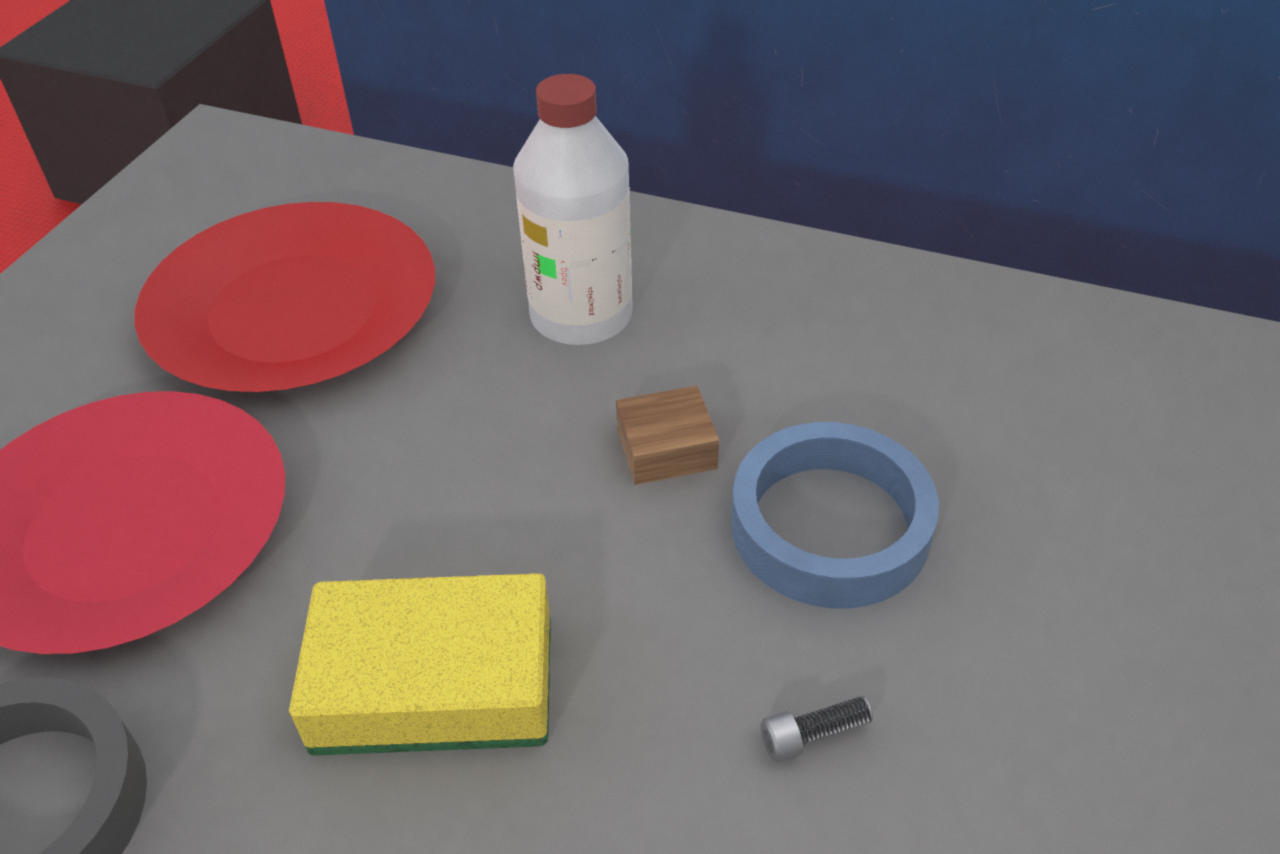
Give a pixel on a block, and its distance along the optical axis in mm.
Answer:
(667, 434), 590 mm

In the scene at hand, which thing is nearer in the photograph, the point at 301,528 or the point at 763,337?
the point at 301,528

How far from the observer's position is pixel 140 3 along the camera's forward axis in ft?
5.776

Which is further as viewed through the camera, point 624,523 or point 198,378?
point 198,378

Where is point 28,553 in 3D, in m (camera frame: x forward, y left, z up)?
(0.567, 0.298, -0.062)

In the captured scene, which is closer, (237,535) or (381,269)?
(237,535)

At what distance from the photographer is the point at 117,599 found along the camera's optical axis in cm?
54.7

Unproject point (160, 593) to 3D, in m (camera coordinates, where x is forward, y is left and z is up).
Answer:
(0.543, 0.224, -0.078)

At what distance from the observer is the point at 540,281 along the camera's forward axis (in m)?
0.646

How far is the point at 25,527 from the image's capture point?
578 mm

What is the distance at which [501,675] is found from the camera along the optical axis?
479mm

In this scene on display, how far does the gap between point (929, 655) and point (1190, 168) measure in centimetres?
49.4

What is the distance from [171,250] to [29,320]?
0.094 metres

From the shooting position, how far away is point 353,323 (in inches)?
26.80

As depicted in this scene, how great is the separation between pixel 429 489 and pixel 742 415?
0.561 ft

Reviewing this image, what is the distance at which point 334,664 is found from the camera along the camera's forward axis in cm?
48.4

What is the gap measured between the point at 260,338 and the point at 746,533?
0.315 metres

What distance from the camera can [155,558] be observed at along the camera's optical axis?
563mm
